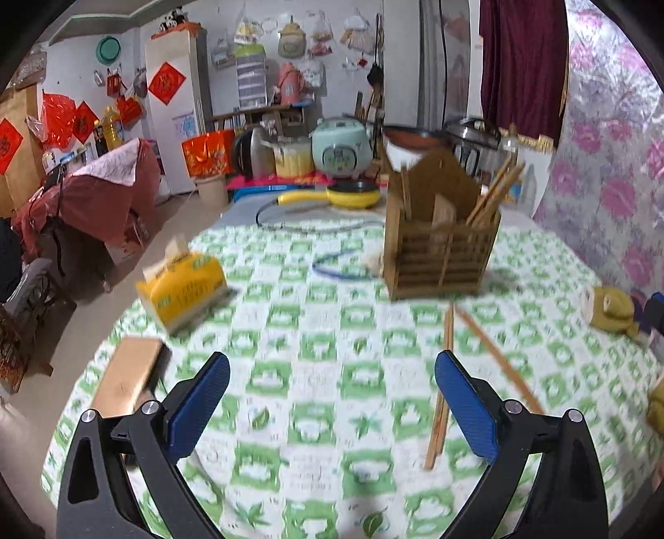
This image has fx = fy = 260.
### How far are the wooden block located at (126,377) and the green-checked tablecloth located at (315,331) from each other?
About 24.2 cm.

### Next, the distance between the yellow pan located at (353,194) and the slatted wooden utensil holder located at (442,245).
About 39.1 cm.

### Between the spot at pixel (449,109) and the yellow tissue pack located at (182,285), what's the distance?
About 254.9 cm.

